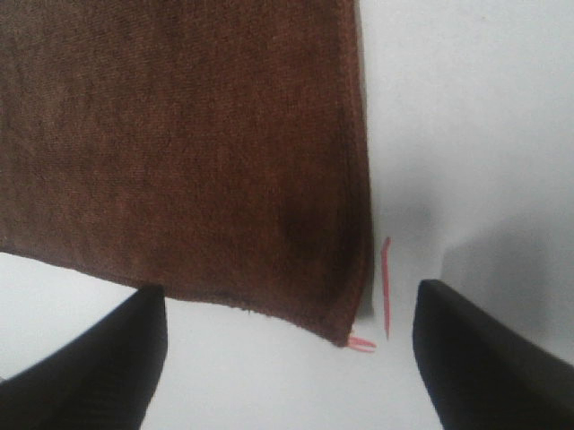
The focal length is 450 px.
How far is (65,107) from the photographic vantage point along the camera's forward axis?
21.6 cm

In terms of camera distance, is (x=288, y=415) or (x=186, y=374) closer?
(x=288, y=415)

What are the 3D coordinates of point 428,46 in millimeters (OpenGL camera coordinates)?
(39, 42, -125)

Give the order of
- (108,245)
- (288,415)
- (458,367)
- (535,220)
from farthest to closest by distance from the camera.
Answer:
(108,245) > (288,415) > (535,220) > (458,367)

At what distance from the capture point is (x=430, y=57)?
0.411ft

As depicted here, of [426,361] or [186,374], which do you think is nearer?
[426,361]

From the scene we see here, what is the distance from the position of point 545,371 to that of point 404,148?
0.075 metres

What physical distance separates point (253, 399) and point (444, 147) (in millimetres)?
142

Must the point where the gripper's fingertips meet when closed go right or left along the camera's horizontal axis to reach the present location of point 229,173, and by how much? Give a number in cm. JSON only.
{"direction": "left", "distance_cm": 2.2}

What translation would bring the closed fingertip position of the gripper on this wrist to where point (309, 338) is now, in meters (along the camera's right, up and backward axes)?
(0.009, -0.023, -0.054)

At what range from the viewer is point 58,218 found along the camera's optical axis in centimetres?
24.0

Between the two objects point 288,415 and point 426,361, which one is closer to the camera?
point 426,361

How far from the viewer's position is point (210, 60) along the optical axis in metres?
0.163

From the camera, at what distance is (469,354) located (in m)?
0.090

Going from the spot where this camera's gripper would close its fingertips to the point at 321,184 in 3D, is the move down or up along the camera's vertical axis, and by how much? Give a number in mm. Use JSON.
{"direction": "up", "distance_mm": 36}

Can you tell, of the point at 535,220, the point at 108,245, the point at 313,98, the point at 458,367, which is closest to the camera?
the point at 458,367

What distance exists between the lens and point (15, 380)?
76mm

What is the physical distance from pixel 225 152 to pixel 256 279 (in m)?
0.051

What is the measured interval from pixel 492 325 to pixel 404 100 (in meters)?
0.068

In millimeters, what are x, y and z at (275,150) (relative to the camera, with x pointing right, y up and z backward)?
(-4, 17, -157)

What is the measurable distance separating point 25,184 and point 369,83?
205mm

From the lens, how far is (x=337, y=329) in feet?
0.510

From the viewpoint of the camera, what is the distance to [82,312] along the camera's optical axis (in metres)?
0.272

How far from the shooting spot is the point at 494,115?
11.9cm

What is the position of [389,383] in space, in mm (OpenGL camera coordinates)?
(36, -65, -158)

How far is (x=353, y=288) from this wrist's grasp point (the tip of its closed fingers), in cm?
3.7

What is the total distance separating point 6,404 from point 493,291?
0.392 feet
